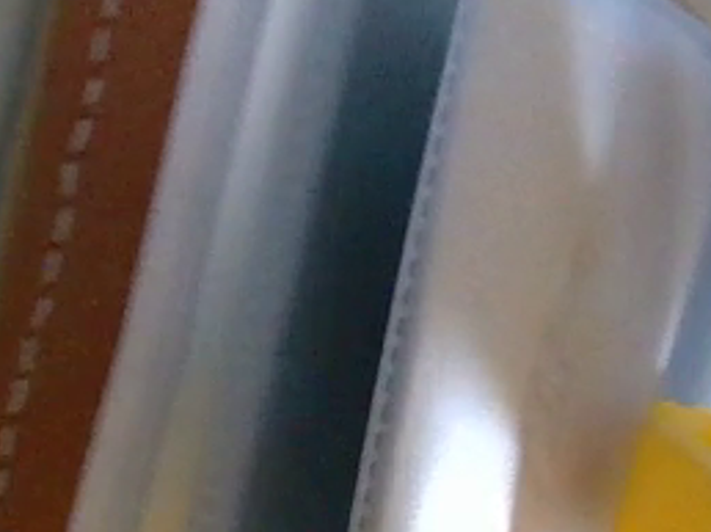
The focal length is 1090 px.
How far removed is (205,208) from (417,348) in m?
0.021

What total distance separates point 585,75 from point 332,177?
27 millimetres

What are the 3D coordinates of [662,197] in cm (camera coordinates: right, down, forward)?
(3.1, -0.7, 11.1)

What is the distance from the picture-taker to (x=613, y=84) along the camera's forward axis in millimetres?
102

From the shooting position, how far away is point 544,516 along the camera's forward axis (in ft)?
0.341

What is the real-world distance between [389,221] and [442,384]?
1.4cm

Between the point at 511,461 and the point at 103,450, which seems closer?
the point at 103,450

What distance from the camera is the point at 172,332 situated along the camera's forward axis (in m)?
0.078

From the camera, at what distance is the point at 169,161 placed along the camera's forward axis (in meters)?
0.077

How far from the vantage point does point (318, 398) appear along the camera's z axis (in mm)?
90

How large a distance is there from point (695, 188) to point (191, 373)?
6.2cm

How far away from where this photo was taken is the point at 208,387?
0.265ft

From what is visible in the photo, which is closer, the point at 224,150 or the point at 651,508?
the point at 224,150

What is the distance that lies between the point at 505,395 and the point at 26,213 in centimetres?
4.5

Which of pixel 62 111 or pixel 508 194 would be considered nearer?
pixel 62 111

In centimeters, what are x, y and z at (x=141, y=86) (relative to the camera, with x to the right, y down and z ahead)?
(-1.4, -1.2, 7.5)

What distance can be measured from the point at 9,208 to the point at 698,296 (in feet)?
0.254

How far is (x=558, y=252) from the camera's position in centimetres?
9.9

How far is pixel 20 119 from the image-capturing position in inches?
2.97

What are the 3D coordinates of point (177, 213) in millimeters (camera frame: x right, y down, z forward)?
(-12, -4, 77)

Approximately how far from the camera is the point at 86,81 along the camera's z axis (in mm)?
73
